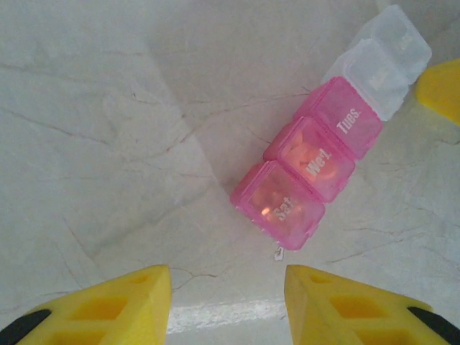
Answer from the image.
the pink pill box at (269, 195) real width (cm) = 3
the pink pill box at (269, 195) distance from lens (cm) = 13
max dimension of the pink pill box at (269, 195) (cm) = 4
